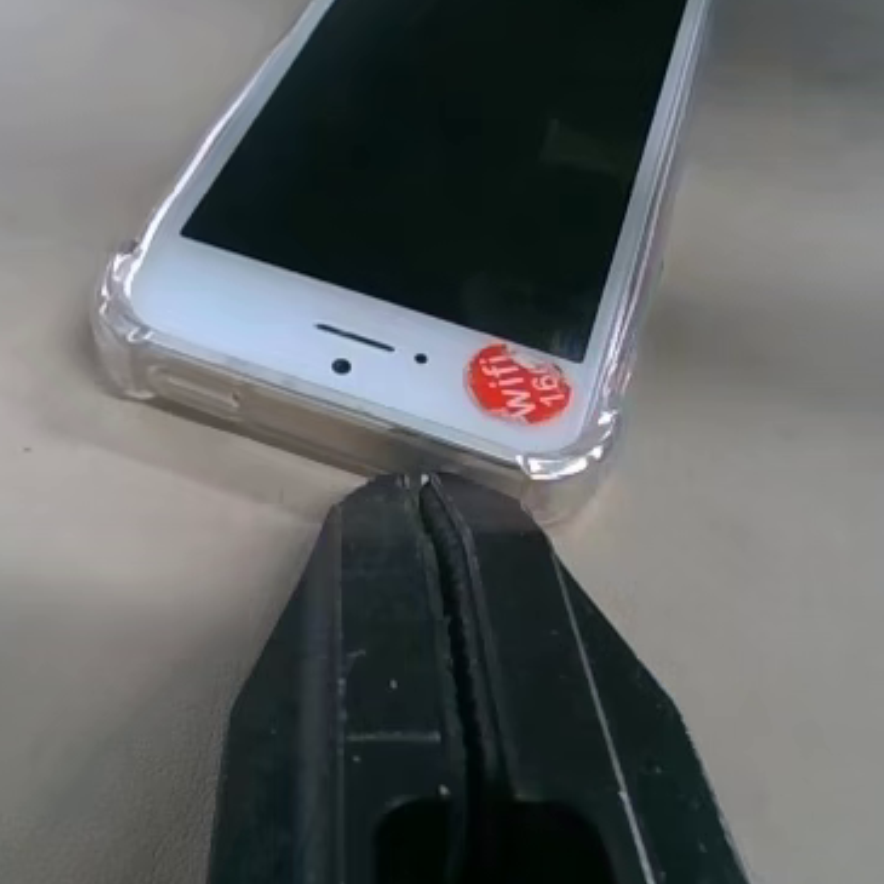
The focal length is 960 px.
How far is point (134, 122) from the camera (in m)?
0.14
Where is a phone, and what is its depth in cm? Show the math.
Location: (393, 270)
Edges: (229, 111), (662, 228)
Span in the image = sqrt((662 - 229)^2 + (228 - 111)^2) = 449 px
Actual span ≈ 5.9 cm
Depth = focal length * actual span / span in the image = 960 * 5.9 / 449 = 12.6 cm
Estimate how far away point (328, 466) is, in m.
0.11
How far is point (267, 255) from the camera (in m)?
0.11
